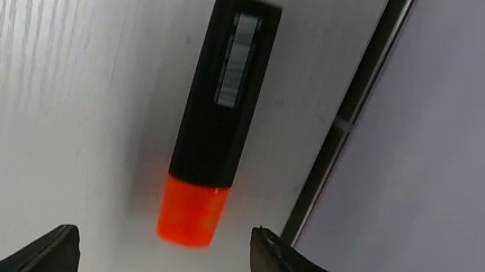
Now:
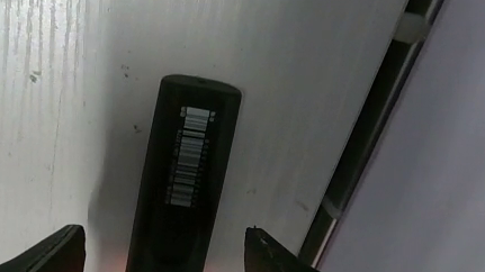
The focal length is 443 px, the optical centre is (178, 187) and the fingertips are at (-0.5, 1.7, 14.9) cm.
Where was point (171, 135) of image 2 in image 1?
[224, 40]
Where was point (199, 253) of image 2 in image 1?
[235, 154]
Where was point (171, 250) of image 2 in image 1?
[212, 148]
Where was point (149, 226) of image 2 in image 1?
[196, 125]
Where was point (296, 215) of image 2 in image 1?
[314, 126]
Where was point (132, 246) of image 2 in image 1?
[177, 146]
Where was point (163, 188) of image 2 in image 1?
[213, 87]
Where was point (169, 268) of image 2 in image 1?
[208, 164]
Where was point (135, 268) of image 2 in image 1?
[178, 164]
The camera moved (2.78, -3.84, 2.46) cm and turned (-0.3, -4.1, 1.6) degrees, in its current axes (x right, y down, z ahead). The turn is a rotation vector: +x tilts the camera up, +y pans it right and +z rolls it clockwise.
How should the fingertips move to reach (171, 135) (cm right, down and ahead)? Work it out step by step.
Same point in image 1: (224, 40)
Lens distortion: small
Corrected for the turn = (224, 40) rotated by (0.3, 4.1, -1.6) degrees = (252, 34)
Parallax in y = 34 - 135 = -101 px
Pixels from centre = 34 - 187 = -153 px
Depth = (focal length · move down - pixels from centre · move ahead) / parallax = (443 · (-3.84) - (-153) · 2.46) / (-101) = (-1701.12 - (-376.38)) / (-101) = -1324.74 / (-101) = 13.1 cm
Right of the camera = (x - centre x) · depth / focal length = (171 - 178) · 13.1 / 443 = -0.2 cm
Down from the camera = (y - centre y) · depth / focal length = (135 - 187) · 13.1 / 443 = -1.5 cm
Offset = (right, down, depth) - fingertips = (-0.2, -1.5, 13.1) - (-0.5, 1.7, 14.9) = (0.3, -3.2, -1.8) cm
Between the fingers? no
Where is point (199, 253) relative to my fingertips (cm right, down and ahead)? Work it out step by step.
Same point in image 1: (235, 154)
Lens distortion: small
Corrected for the turn = (235, 154) rotated by (0.3, 4.1, -1.6) degrees = (267, 149)
Parallax in y = 149 - 253 = -104 px
Pixels from centre = 149 - 187 = -38 px
Depth = (focal length · move down - pixels from centre · move ahead) / parallax = (443 · (-3.84) - (-38) · 2.46) / (-104) = (-1701.12 - (-93.48)) / (-104) = -1607.64 / (-104) = 15.5 cm
Right of the camera = (x - centre x) · depth / focal length = (199 - 178) · 15.5 / 443 = 0.7 cm
Down from the camera = (y - centre y) · depth / focal length = (253 - 187) · 15.5 / 443 = 2.3 cm
Offset = (right, down, depth) - fingertips = (0.7, 2.3, 15.5) - (-0.5, 1.7, 14.9) = (1.2, 0.6, 0.6) cm
Between the fingers? yes
